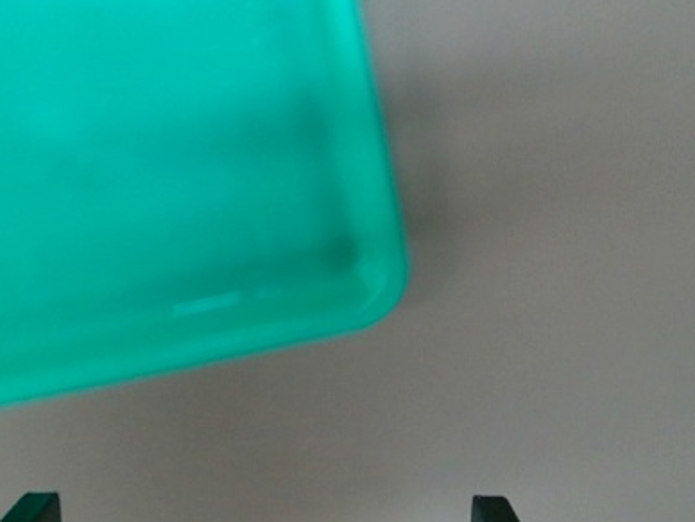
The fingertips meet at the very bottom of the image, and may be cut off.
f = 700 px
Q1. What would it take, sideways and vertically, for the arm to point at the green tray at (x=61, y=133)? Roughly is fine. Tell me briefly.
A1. Roughly 133 mm left and 107 mm up.

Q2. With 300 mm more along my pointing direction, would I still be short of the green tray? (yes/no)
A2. no

